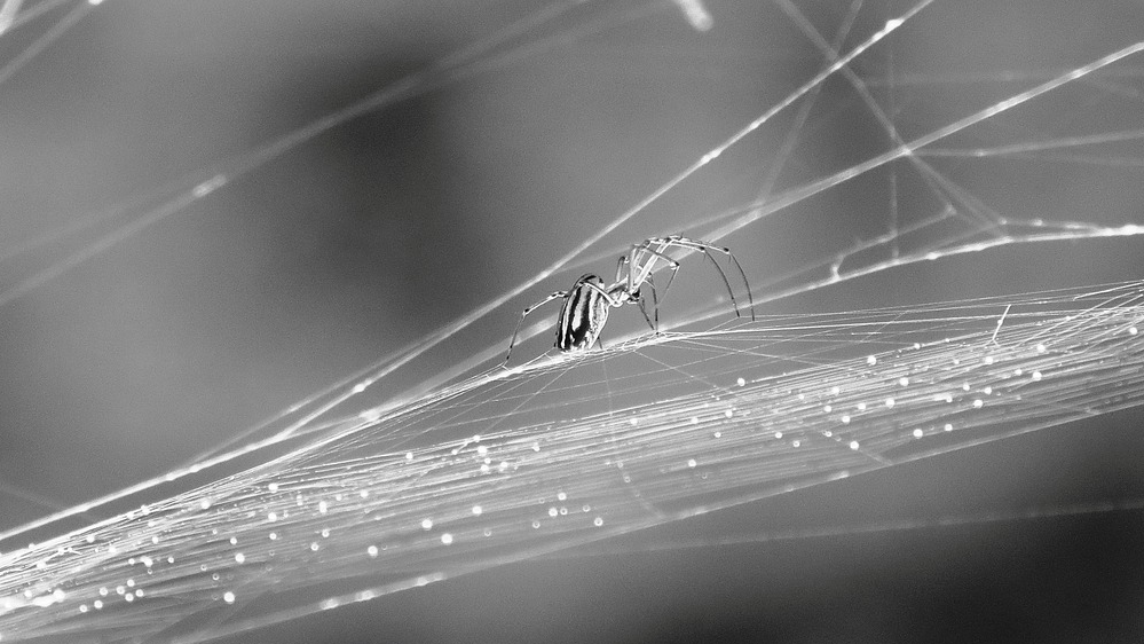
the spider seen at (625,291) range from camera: 8.7 centimetres.
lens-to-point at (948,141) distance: 12.2 centimetres.
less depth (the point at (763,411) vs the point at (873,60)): The point at (763,411).
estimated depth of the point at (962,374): 7.8 centimetres.
